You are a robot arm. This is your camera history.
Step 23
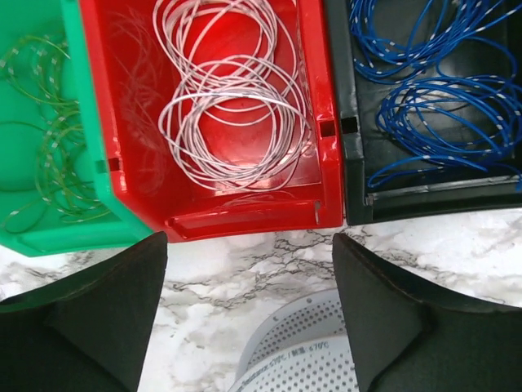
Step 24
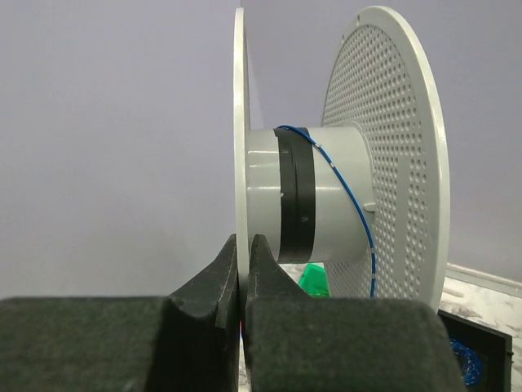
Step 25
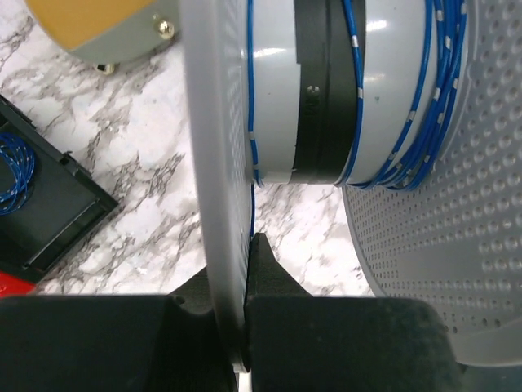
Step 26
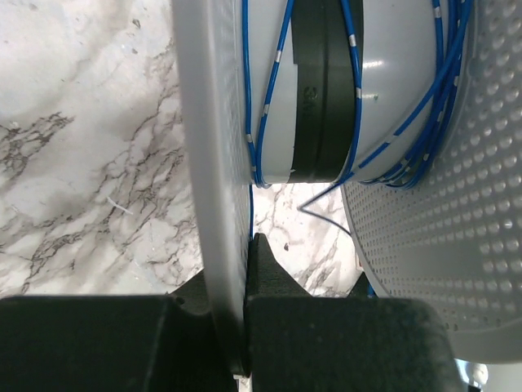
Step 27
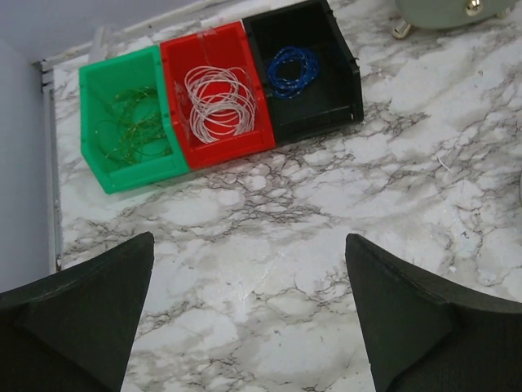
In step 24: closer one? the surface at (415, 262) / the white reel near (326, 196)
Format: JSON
{"result": "surface at (415, 262)"}
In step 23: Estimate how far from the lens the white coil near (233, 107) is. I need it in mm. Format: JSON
{"result_mm": 226}
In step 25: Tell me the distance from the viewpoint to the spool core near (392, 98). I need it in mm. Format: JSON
{"result_mm": 87}
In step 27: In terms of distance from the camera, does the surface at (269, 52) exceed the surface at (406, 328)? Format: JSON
{"result": true}
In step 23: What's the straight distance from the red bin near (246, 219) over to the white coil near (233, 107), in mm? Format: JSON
{"result_mm": 85}
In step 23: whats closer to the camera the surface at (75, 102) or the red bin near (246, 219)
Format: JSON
{"result": "red bin near (246, 219)"}
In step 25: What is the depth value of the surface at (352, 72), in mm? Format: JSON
{"result_mm": 85}
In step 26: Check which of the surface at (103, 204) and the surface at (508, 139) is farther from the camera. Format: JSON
{"result": "surface at (103, 204)"}
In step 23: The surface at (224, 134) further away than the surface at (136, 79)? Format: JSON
{"result": true}
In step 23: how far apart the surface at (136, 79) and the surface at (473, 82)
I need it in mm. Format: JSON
{"result_mm": 202}
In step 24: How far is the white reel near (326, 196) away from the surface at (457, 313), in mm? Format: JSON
{"result_mm": 643}
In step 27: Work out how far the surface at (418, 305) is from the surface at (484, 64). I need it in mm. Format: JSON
{"result_mm": 523}
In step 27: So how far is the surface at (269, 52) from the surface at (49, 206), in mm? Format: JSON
{"result_mm": 421}
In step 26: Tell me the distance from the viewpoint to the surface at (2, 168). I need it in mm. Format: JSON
{"result_mm": 220}
